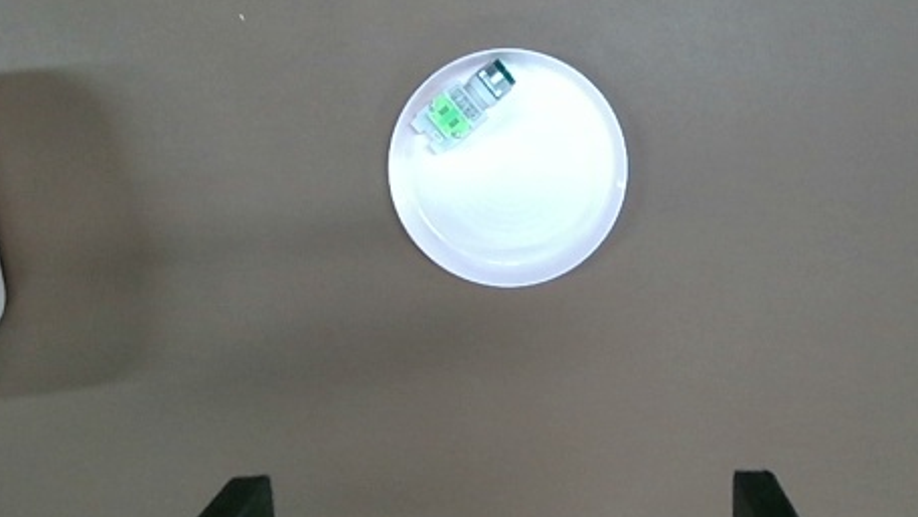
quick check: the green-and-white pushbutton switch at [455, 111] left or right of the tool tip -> left
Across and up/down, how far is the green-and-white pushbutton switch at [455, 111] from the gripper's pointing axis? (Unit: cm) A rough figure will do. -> left 6, up 8
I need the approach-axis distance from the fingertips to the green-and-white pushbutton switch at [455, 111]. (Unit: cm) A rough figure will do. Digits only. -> 43
